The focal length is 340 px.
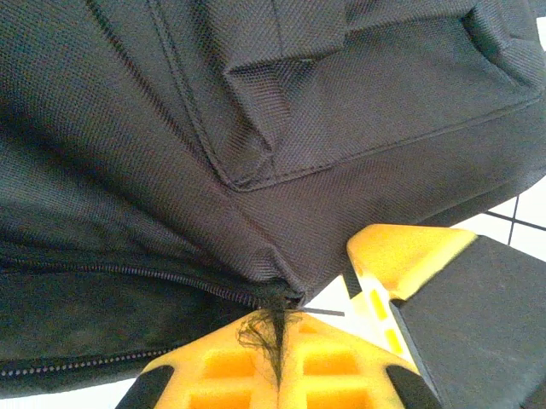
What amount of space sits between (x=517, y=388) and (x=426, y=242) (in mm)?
43

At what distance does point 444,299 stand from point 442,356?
1.5 centimetres

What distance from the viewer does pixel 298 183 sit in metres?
0.15

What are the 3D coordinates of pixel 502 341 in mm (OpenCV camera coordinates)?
(59, 35, 85)

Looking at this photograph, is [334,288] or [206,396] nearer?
[206,396]

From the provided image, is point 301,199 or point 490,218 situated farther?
point 490,218

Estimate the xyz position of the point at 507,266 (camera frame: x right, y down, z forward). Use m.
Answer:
(0.067, 0.017, 0.095)

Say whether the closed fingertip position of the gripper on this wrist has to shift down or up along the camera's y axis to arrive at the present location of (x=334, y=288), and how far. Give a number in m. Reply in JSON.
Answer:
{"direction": "down", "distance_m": 0.024}

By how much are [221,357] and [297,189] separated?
0.09 meters

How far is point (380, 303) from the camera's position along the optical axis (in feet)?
0.36

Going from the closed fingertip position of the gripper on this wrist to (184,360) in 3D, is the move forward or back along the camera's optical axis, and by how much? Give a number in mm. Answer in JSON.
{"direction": "back", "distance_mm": 28}

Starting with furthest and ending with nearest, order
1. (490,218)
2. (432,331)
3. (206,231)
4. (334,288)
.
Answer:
(490,218)
(334,288)
(206,231)
(432,331)

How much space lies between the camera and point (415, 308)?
0.303ft

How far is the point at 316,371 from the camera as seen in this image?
74 mm

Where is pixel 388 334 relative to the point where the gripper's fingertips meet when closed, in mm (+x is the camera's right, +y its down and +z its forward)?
(36, 6, 13)

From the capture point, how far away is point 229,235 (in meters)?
0.13

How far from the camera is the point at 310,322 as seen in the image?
8.4 cm

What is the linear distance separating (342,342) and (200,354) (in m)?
0.03

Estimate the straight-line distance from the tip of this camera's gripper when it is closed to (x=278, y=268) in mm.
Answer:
42

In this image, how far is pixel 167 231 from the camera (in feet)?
0.44

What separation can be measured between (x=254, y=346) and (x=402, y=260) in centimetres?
5.7

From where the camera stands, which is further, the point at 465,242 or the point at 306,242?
the point at 306,242

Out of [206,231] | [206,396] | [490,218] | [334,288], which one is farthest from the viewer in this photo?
[490,218]

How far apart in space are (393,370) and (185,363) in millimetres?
40

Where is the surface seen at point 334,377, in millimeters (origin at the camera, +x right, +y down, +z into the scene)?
(12, 31, 61)

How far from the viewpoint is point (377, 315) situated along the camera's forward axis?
0.369 ft

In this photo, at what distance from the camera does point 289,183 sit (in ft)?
0.48
